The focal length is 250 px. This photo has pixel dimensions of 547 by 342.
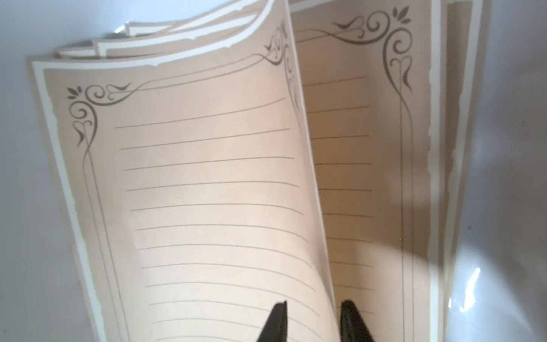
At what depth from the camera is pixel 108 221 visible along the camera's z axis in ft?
0.526

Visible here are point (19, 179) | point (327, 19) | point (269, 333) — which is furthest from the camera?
point (19, 179)

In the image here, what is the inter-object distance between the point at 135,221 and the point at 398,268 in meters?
0.145

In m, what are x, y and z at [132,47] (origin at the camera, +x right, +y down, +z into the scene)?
(-0.074, -0.061, 0.148)

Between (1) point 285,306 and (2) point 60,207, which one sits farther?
(2) point 60,207

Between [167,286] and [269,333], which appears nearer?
[269,333]

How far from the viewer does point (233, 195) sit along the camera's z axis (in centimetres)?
13.8

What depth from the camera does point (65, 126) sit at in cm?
15.2

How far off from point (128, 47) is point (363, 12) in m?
0.124

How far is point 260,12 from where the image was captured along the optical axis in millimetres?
120

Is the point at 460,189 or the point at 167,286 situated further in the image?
the point at 167,286

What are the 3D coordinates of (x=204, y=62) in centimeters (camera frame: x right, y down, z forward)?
(-3.4, -5.1, 13.4)

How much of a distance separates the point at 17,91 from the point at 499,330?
0.242 metres

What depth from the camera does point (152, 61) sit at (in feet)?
0.472

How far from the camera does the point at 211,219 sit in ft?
0.473

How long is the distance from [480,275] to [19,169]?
218mm

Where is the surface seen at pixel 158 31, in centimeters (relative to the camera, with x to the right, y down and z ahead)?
(-6.0, -7.0, 14.6)

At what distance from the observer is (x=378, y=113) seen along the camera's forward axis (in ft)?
0.347

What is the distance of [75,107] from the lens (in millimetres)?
152

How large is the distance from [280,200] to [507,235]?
98 mm

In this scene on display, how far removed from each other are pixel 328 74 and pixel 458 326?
11.9 cm

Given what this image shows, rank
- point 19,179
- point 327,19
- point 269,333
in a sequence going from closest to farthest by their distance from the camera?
point 269,333 → point 327,19 → point 19,179

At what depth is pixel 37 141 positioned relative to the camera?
0.146 metres
